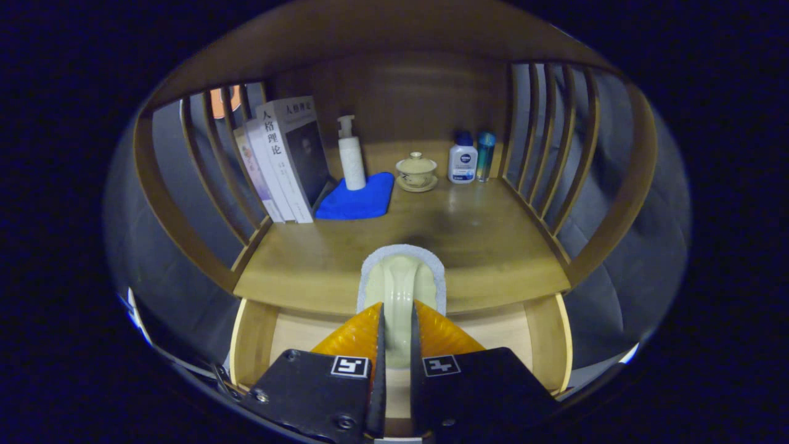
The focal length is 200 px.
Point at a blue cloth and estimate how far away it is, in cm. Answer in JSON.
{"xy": [362, 204], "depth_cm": 36.0}
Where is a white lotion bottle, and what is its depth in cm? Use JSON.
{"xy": [461, 152], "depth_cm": 37.6}
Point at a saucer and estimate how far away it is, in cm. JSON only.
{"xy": [428, 187], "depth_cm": 40.2}
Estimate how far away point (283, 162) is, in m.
0.26
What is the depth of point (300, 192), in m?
0.31
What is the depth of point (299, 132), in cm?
28.5
